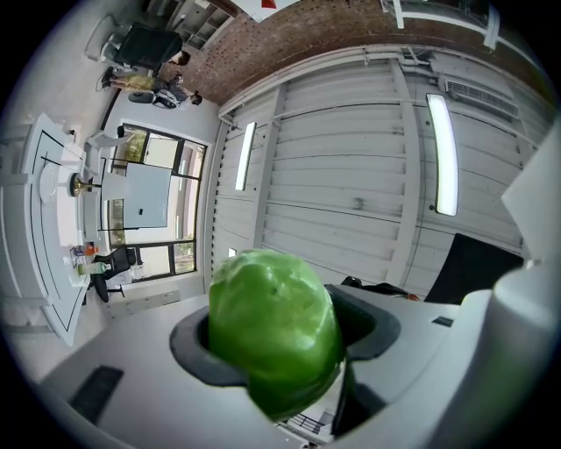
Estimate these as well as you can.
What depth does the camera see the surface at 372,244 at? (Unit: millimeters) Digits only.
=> 1222
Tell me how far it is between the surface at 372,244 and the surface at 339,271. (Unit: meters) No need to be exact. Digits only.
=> 0.48
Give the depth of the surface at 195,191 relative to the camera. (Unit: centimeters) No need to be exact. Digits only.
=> 285
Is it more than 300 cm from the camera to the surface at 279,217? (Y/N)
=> N
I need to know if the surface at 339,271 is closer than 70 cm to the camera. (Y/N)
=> N
